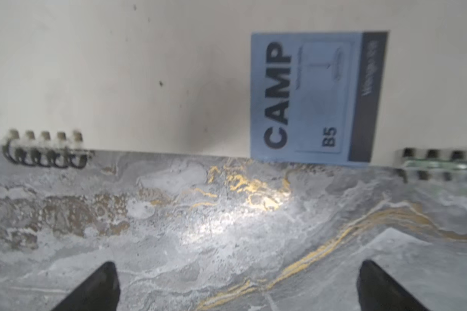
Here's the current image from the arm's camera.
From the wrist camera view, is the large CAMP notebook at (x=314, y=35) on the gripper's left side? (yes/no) No
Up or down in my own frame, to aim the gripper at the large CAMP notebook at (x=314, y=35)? Up.
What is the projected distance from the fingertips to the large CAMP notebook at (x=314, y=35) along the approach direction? Approx. 2.4 in.
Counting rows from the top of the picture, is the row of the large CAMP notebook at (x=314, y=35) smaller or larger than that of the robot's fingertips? Smaller.
